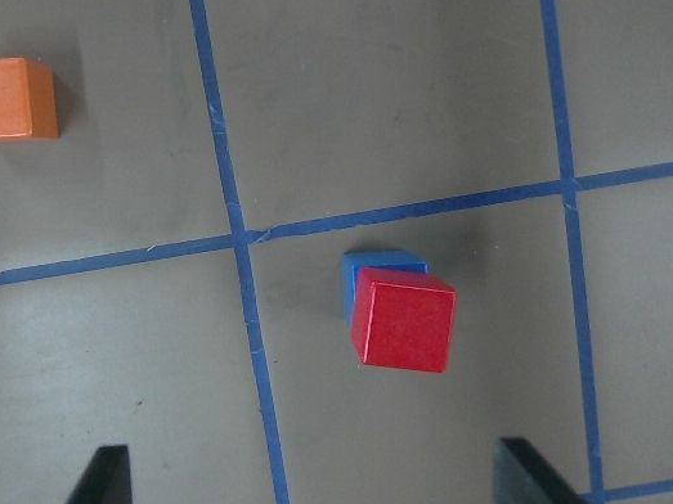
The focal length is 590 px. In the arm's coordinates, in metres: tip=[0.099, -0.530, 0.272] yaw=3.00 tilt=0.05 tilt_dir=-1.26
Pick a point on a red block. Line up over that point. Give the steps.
Red block: pixel (405, 310)
Where the gripper would land: (289, 299)
Error right in the picture ≈ 0.064 m
Error up in the picture ≈ 0.008 m
Picture right, in the arm's axes = (cos(yaw), sin(yaw)) = (cos(3.00), sin(3.00)) = (-0.990, 0.141)
Picture up, in the arm's axes = (-sin(yaw), cos(yaw)) = (-0.141, -0.990)
Move = error right × picture right + error up × picture up = 0.064 × (-0.990, 0.141) + 0.008 × (-0.141, -0.990) = (-0.064, 0.001) m
New position = tip + move = (0.099, -0.530) + (-0.064, 0.001) = (0.035, -0.529) m
Length of the move = √((-0.064)² + 0.001²) = 0.064 m
Lined up before moving (within 0.02 m)? 0.064 ≥ 0.02, so no
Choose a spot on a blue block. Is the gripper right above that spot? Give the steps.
Blue block: pixel (403, 261)
Where the gripper would land: (289, 299)
Error right in the picture ≈ 0.074 m
Error up in the picture ≈ 0.031 m
Picture right, in the arm's axes = (cos(yaw), sin(yaw)) = (cos(3.00), sin(3.00)) = (-0.990, 0.141)
Picture up, in the arm's axes = (-sin(yaw), cos(yaw)) = (-0.141, -0.990)
Move = error right × picture right + error up × picture up = 0.074 × (-0.990, 0.141) + 0.031 × (-0.141, -0.990) = (-0.078, -0.020) m
New position = tip + move = (0.099, -0.530) + (-0.078, -0.020) = (0.021, -0.550) m
Length of the move = √((-0.078)² + (-0.020)²) = 0.081 m
Lined up (within 0.02 m)? 0.081 ≥ 0.02, so no
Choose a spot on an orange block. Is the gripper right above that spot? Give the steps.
Orange block: pixel (1, 97)
Where the gripper would land: (289, 299)
Error right in the picture ≈ -0.179 m
Error up in the picture ≈ 0.139 m
Picture right, in the arm's axes = (cos(yaw), sin(yaw)) = (cos(3.00), sin(3.00)) = (-0.990, 0.141)
Picture up, in the arm's axes = (-sin(yaw), cos(yaw)) = (-0.141, -0.990)
Move = error right × picture right + error up × picture up = -0.179 × (-0.990, 0.141) + 0.139 × (-0.141, -0.990) = (0.158, -0.163) m
New position = tip + move = (0.099, -0.530) + (0.158, -0.163) = (0.257, -0.693) m
Length of the move = √(0.158² + (-0.163)²) = 0.227 m
Lined up (within 0.02 m)? 0.227 ≥ 0.02, so no
